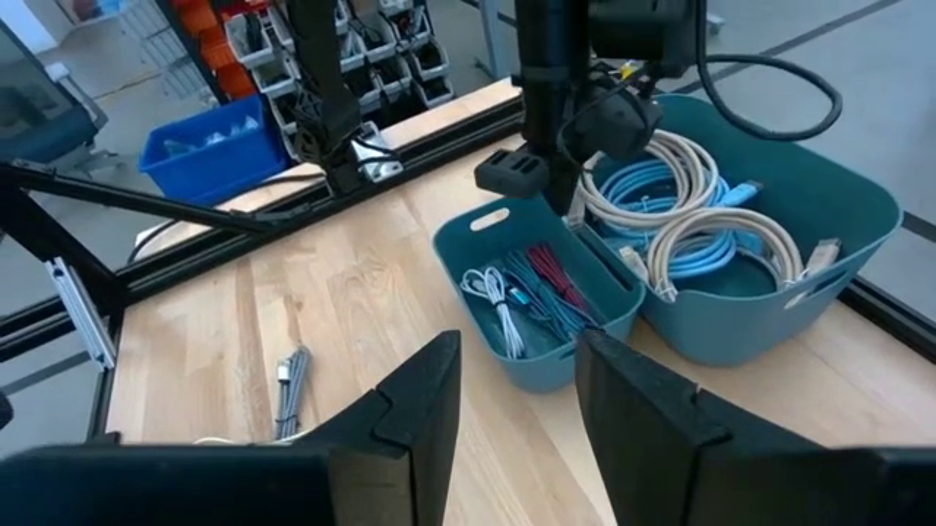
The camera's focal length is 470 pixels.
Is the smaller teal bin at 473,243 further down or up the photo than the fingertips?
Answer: up
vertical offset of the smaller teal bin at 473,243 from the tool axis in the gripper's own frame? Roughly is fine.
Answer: 11 centimetres down
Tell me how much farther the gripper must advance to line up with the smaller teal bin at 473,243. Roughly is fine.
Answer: 41 centimetres
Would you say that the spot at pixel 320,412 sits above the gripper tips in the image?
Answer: no
